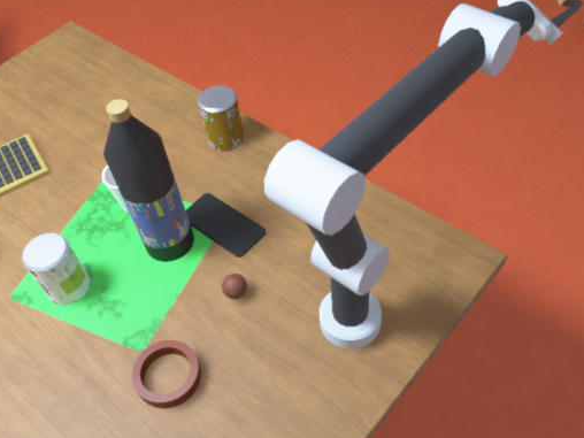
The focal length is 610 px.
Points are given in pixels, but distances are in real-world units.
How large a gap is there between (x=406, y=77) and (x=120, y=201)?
595 millimetres

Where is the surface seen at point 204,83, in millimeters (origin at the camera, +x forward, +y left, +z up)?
(2346, 335, 516)

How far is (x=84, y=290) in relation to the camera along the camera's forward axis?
1016mm

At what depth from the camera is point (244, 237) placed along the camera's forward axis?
1.07 m

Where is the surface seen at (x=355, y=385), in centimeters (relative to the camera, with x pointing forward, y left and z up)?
(89.1, -9.3, -24.4)

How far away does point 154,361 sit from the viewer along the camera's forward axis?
93.9 centimetres

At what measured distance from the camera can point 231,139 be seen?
1.19 metres

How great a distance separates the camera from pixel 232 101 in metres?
1.14

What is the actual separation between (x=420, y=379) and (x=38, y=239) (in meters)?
1.00

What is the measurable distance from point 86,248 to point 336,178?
64.6 centimetres

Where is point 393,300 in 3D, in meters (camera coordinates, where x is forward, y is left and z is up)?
(0.976, -0.162, -0.130)

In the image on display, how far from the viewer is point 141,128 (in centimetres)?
87.3

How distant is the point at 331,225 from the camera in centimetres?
62.5

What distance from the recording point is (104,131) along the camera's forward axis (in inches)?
50.49

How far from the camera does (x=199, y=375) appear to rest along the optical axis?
90.7cm
